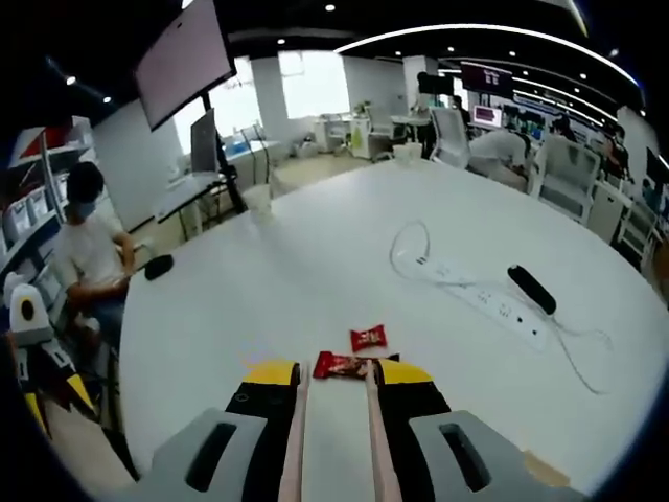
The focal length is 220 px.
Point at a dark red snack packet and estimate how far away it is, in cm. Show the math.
Pixel: (368, 339)
Endpoints: (352, 341), (385, 335)
Size in the image = √((385 − 352)² + (341 − 335)²) = 34 px
Actual size ≈ 4.1 cm
Depth = focal length × actual size / size in the image = 220 × 4.1 / 34 = 26.5 cm
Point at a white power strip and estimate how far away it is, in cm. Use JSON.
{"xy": [505, 309], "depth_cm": 25.7}
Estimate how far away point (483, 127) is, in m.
1.732
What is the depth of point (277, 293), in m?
0.346
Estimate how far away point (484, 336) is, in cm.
23.5
